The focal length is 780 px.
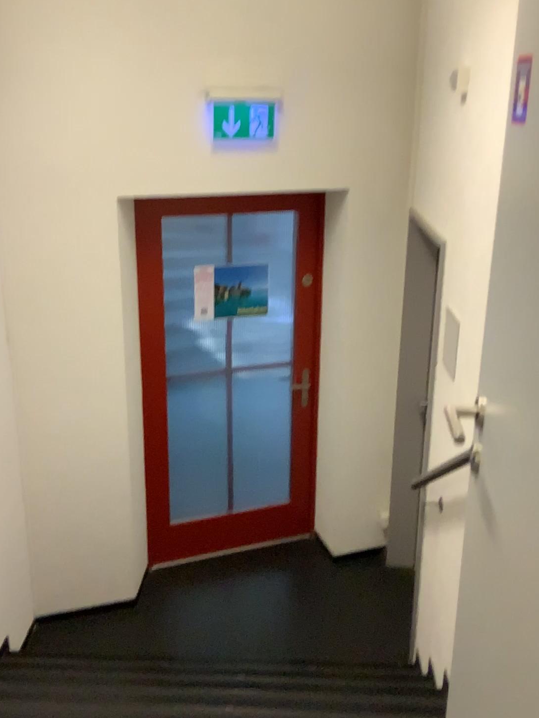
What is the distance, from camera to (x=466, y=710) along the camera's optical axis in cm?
133

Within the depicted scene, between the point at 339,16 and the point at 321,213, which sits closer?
the point at 339,16

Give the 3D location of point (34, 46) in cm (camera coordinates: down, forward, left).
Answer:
(-128, 316, 96)

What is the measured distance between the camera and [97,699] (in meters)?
2.38

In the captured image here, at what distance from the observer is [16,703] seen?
2294mm

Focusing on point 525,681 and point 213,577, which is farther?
point 213,577

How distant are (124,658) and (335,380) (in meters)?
1.79

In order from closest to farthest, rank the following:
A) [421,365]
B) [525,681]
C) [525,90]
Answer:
[525,681], [525,90], [421,365]

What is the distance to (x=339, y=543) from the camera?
15.0ft

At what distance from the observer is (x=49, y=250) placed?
3.43m

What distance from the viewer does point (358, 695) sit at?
2.51 m

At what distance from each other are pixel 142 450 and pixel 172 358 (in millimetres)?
522

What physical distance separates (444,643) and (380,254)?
1.96 metres

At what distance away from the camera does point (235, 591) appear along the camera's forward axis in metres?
4.24

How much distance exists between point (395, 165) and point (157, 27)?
133 centimetres

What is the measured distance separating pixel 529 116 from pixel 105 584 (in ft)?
11.7

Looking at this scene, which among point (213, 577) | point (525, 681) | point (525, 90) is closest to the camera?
point (525, 681)

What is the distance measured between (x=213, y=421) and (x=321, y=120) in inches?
68.6

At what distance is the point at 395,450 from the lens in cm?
430

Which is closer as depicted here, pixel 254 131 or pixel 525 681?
pixel 525 681

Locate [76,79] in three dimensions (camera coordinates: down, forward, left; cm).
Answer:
(-118, 326, 81)

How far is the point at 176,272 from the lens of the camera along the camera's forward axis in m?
4.07

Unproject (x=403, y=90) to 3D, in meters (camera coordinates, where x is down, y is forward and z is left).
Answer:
(-1.30, 3.77, -0.65)
